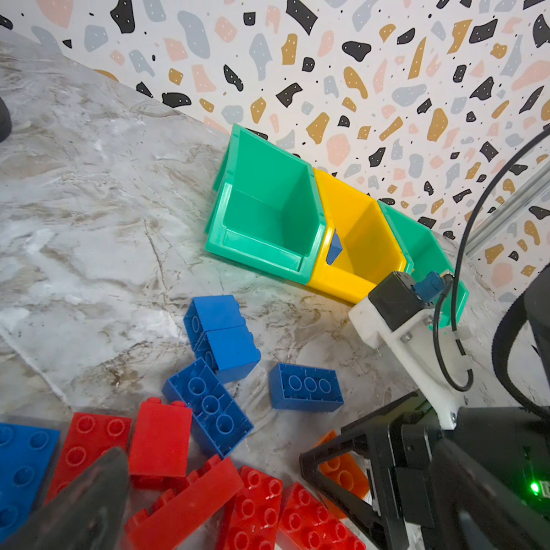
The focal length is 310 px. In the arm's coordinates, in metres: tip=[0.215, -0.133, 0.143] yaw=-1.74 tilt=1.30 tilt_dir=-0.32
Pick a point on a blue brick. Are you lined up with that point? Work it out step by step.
Blue brick: pixel (304, 388)
Where the gripper would land if it went straight down: (181, 525)
Offset right in the picture: about 0.086 m
Offset up in the picture: about 0.097 m
Picture right, in the arm's axes = (cos(yaw), sin(yaw)) = (cos(-1.74), sin(-1.74)) = (-0.168, -0.986)
Picture up, in the arm's axes = (-sin(yaw), cos(yaw)) = (0.986, -0.168)
Move = offset right * picture right + offset up * picture up = 0.086 * (-0.168, -0.986) + 0.097 * (0.986, -0.168) = (0.081, -0.101) m
Goal = tip + move = (0.215, -0.133) + (0.081, -0.101) = (0.296, -0.234) m
Length of the move = sqrt(0.081^2 + (-0.101)^2) = 0.129 m
Lined up (within 0.02 m)? 0.129 >= 0.02, so no
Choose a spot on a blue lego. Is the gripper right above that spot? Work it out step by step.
Blue lego: pixel (194, 386)
Where the gripper would land if it went straight down: (181, 525)
Offset right in the picture: about -0.004 m
Offset up in the picture: about 0.078 m
Picture right, in the arm's axes = (cos(yaw), sin(yaw)) = (cos(-1.74), sin(-1.74)) = (-0.168, -0.986)
Picture up, in the arm's axes = (-sin(yaw), cos(yaw)) = (0.986, -0.168)
Move = offset right * picture right + offset up * picture up = -0.004 * (-0.168, -0.986) + 0.078 * (0.986, -0.168) = (0.078, -0.009) m
Goal = tip + move = (0.215, -0.133) + (0.078, -0.009) = (0.293, -0.142) m
Length of the move = sqrt(0.078^2 + (-0.009)^2) = 0.079 m
Lined up (within 0.02 m)? 0.079 >= 0.02, so no
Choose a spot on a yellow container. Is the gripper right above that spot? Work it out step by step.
Yellow container: pixel (371, 256)
Where the gripper would land if it went straight down: (181, 525)
Offset right in the picture: about 0.205 m
Offset up in the picture: about 0.310 m
Picture right, in the arm's axes = (cos(yaw), sin(yaw)) = (cos(-1.74), sin(-1.74)) = (-0.168, -0.986)
Picture up, in the arm's axes = (-sin(yaw), cos(yaw)) = (0.986, -0.168)
Move = offset right * picture right + offset up * picture up = 0.205 * (-0.168, -0.986) + 0.310 * (0.986, -0.168) = (0.271, -0.254) m
Goal = tip + move = (0.215, -0.133) + (0.271, -0.254) = (0.486, -0.387) m
Length of the move = sqrt(0.271^2 + (-0.254)^2) = 0.371 m
Lined up (within 0.02 m)? 0.371 >= 0.02, so no
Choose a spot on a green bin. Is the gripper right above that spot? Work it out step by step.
Green bin: pixel (267, 224)
Where the gripper would land if it went straight down: (181, 525)
Offset right in the picture: about 0.055 m
Offset up in the picture: about 0.331 m
Picture right, in the arm's axes = (cos(yaw), sin(yaw)) = (cos(-1.74), sin(-1.74)) = (-0.168, -0.986)
Picture up, in the arm's axes = (-sin(yaw), cos(yaw)) = (0.986, -0.168)
Move = offset right * picture right + offset up * picture up = 0.055 * (-0.168, -0.986) + 0.331 * (0.986, -0.168) = (0.317, -0.110) m
Goal = tip + move = (0.215, -0.133) + (0.317, -0.110) = (0.532, -0.243) m
Length of the move = sqrt(0.317^2 + (-0.110)^2) = 0.336 m
Lined up (within 0.02 m)? 0.336 >= 0.02, so no
